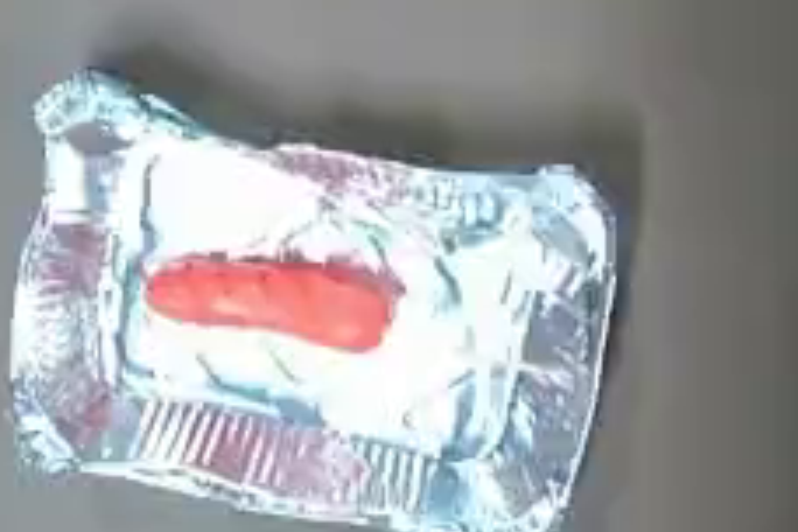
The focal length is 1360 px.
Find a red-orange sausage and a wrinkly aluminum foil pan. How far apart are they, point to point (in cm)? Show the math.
Red-orange sausage: pixel (323, 302), depth: about 53.0 cm
Wrinkly aluminum foil pan: pixel (442, 439), depth: about 54.8 cm
Offset across the image: about 7.2 cm
Depth offset = 54.8 - 53.0 = 1.8 cm
Straight-line distance = sqrt(offset across the image^2 + depth offset^2) = sqrt(7.2^2 + 1.8^2) = 7.4 cm
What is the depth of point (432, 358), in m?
0.54
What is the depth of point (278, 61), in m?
0.54
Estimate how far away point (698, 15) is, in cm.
52.6
